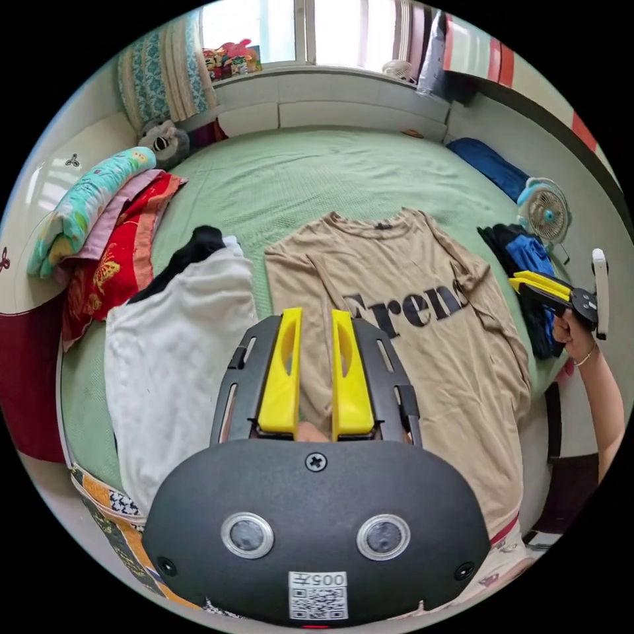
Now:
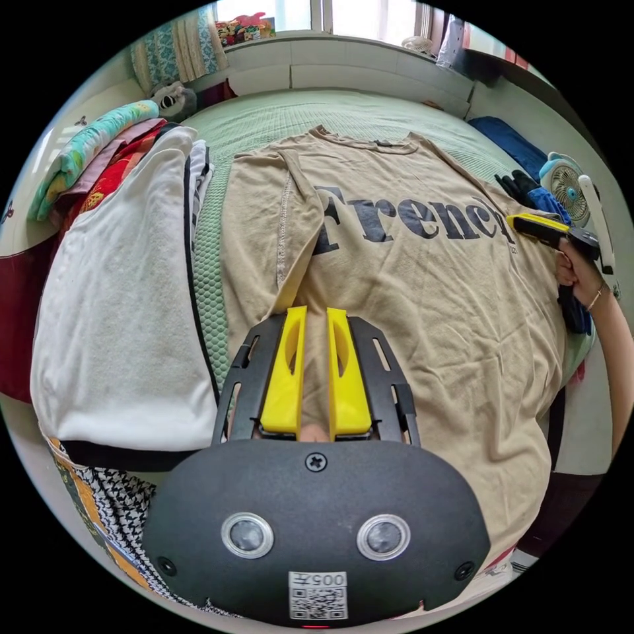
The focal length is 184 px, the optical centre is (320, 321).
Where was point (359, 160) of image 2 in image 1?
[370, 254]
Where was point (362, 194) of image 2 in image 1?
[377, 297]
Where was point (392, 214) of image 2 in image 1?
[398, 312]
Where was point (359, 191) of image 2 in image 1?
[374, 294]
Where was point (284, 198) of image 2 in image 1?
[324, 311]
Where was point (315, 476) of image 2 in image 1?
on the gripper
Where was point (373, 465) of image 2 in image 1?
on the gripper
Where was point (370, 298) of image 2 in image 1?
hidden
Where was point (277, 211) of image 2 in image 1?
[321, 324]
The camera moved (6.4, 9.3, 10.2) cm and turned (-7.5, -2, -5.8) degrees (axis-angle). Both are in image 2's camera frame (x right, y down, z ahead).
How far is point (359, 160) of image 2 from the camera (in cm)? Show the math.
In image 1: (370, 254)
Lens distortion: too large to triangulate
Depth by eye ≈ 22.8 cm
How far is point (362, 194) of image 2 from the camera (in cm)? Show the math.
In image 1: (377, 297)
Lens distortion: too large to triangulate
Depth by eye ≈ 20.5 cm
